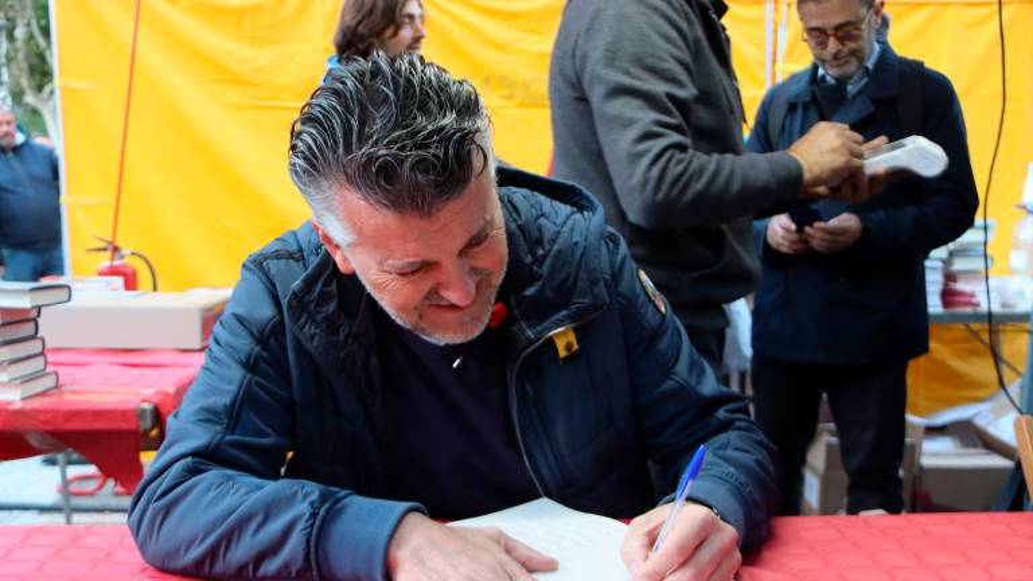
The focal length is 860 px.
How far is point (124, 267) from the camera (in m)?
2.85
